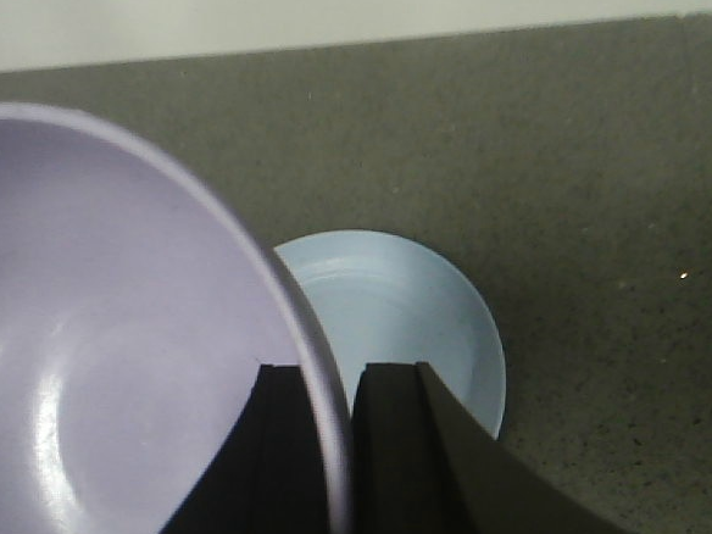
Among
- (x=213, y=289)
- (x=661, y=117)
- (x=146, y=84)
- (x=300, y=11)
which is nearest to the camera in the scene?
(x=213, y=289)

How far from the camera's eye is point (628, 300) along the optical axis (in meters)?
0.382

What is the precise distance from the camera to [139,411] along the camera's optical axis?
15.6 cm

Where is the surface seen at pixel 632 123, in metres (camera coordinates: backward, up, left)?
(-0.465, 0.109, -0.210)

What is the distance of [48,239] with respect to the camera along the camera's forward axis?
144 mm

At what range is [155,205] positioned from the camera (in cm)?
13.4

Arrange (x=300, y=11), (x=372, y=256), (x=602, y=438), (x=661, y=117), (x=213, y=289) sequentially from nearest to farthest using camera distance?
(x=213, y=289), (x=602, y=438), (x=372, y=256), (x=661, y=117), (x=300, y=11)

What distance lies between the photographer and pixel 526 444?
0.345m

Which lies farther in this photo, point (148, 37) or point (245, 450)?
point (148, 37)

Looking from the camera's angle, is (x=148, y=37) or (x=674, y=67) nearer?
(x=674, y=67)

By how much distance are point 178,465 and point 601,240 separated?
1.114ft

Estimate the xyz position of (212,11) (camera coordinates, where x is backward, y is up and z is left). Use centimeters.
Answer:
(-63.7, 27.3, 15.2)

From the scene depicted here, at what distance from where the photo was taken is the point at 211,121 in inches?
23.66

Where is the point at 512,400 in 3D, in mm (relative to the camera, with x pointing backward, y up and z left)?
(-361, -78, -92)

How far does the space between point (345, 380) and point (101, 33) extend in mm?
550

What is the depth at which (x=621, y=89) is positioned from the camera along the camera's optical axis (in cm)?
48.8

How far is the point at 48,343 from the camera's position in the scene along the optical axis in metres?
0.159

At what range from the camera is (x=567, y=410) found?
352 mm

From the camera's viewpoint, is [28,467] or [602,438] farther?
[602,438]

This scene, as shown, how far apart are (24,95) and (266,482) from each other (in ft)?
2.574

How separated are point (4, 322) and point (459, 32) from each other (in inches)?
20.99

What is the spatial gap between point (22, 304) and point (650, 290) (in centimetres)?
35.2

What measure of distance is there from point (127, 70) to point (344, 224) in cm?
40.2
